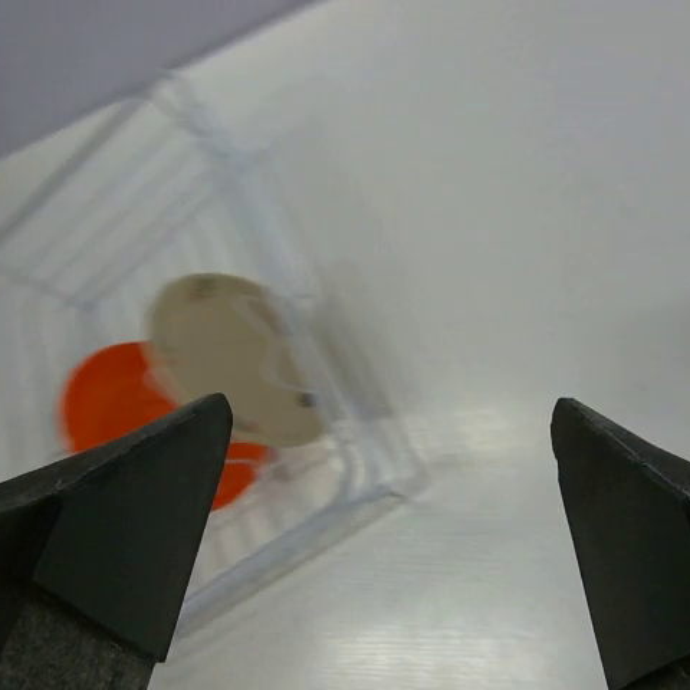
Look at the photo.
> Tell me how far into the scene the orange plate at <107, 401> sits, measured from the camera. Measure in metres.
0.387
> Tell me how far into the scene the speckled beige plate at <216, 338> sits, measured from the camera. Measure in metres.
0.379
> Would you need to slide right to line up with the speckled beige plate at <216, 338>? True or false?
False.
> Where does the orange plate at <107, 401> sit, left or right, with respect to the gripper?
left
